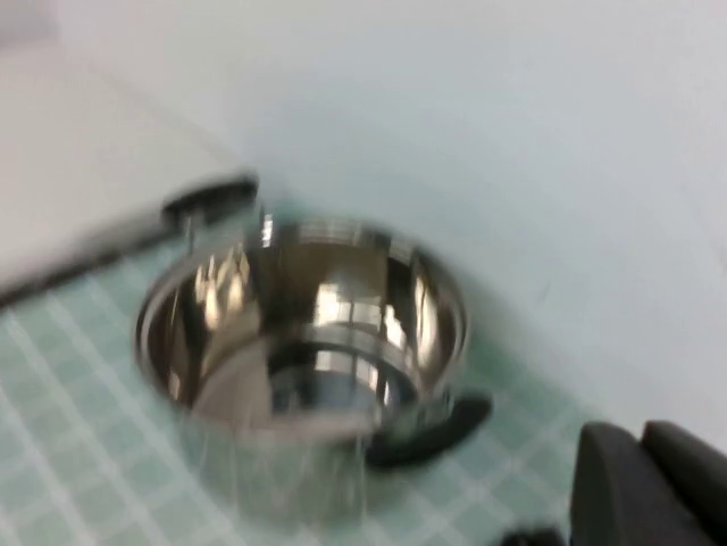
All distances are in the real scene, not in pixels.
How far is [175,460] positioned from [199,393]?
6.5 cm

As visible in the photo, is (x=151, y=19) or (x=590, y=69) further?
(x=151, y=19)

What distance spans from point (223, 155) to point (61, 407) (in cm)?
41.0

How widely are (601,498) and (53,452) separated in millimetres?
535

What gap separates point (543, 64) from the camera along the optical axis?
0.444 m

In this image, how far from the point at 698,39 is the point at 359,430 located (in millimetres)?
282

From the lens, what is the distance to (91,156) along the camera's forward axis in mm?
894

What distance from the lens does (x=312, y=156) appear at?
0.706 metres

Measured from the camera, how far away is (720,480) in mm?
94

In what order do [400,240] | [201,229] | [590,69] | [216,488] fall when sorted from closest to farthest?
1. [590,69]
2. [216,488]
3. [400,240]
4. [201,229]

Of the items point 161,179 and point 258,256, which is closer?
point 258,256

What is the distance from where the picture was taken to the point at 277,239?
575 mm

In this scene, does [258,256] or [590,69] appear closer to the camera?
[590,69]

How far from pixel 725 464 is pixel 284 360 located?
53.3cm

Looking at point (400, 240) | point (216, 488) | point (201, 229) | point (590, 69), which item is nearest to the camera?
point (590, 69)

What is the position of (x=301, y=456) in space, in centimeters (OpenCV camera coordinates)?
(-3.5, 9.9, 40.6)

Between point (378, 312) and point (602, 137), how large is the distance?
0.241 metres

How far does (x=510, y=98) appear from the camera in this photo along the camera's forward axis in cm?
47.8

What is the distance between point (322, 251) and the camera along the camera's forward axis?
1.923 ft

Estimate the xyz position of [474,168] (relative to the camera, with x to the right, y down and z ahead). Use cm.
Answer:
(8.7, -9.2, 53.5)

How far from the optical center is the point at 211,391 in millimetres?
590

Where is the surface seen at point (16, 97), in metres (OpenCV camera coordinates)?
(-0.508, -0.280, 1.022)

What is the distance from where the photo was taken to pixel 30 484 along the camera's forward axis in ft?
1.724
